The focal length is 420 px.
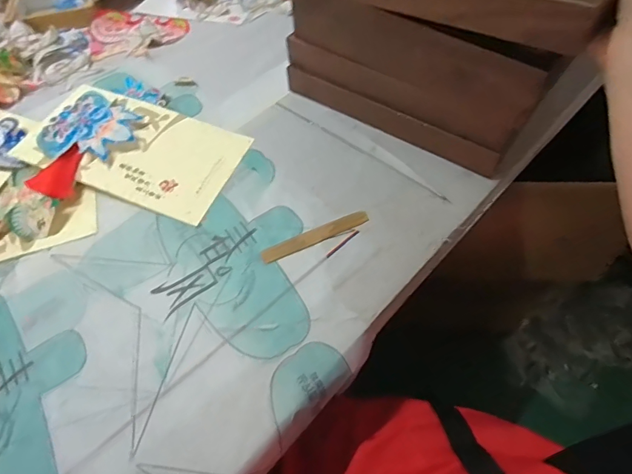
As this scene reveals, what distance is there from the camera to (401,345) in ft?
3.084

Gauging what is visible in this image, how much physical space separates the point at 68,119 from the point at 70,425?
43.8cm

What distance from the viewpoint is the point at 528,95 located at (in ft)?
1.498

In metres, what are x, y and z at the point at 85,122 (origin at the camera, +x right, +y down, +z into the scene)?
(-0.345, -0.171, 0.634)

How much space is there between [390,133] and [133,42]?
0.547 metres

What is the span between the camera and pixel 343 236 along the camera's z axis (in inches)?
21.41

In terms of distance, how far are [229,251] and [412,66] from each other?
0.326 metres

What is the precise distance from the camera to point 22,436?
439 mm

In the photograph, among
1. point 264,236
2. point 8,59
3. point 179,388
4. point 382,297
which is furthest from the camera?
point 8,59

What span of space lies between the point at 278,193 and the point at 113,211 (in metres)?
0.230

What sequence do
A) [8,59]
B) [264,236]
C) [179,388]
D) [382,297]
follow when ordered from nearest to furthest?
1. [179,388]
2. [382,297]
3. [264,236]
4. [8,59]

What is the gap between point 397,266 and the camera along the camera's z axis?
1.715ft

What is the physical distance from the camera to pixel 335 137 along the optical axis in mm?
634

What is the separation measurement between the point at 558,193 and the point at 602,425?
708 millimetres

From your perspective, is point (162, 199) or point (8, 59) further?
point (8, 59)

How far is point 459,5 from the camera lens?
1.389 feet

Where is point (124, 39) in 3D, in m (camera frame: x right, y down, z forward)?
(-0.374, -0.386, 0.825)

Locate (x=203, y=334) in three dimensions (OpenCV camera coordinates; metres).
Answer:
(-0.127, 0.111, 0.481)

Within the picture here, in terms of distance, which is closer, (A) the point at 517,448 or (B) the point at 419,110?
(A) the point at 517,448

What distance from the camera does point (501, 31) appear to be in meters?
0.410

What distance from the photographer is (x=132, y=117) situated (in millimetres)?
646

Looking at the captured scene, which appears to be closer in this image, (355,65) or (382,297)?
(382,297)

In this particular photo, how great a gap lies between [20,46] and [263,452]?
822 mm
